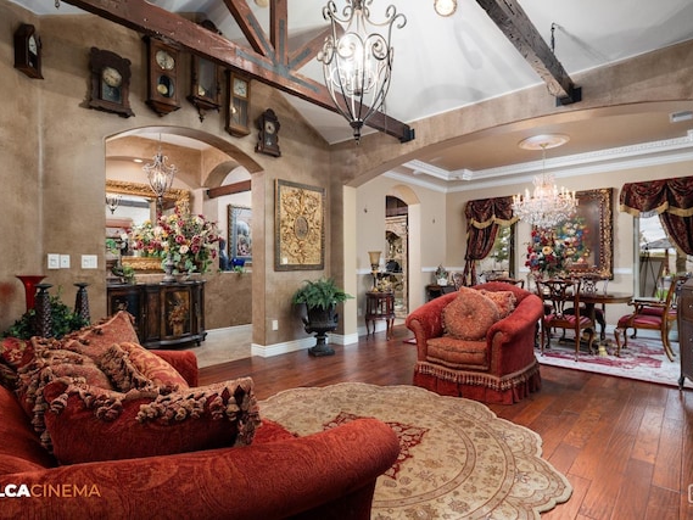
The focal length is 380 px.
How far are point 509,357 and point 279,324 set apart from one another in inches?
111

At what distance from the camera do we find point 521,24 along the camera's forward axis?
2.61 m

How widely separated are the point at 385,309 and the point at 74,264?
13.2ft

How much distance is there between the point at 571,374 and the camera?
3.87m

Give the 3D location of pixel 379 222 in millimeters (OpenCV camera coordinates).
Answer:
(569, -652, 6532)

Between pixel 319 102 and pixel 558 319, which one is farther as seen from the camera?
pixel 558 319

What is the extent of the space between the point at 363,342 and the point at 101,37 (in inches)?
178

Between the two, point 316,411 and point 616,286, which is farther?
point 616,286

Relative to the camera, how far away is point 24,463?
808 millimetres

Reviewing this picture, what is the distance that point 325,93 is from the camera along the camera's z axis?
3.72 meters

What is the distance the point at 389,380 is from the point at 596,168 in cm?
528

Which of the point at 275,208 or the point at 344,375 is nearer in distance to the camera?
the point at 344,375

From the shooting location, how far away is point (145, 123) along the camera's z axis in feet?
11.8

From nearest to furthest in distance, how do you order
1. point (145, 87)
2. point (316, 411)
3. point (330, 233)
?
point (316, 411)
point (145, 87)
point (330, 233)

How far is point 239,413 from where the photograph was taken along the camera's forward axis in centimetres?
90

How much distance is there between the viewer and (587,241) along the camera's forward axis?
6.39 meters

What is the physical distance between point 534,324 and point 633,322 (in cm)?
210

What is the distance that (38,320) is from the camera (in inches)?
99.1

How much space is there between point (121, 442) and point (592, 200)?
7306 mm

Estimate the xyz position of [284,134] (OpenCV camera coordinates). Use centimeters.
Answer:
(-81, -163, 492)

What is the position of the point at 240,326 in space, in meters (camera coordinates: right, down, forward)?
(-1.88, 1.19, 6.69)

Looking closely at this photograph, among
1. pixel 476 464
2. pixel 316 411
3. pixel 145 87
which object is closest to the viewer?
pixel 476 464

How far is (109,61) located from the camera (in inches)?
131
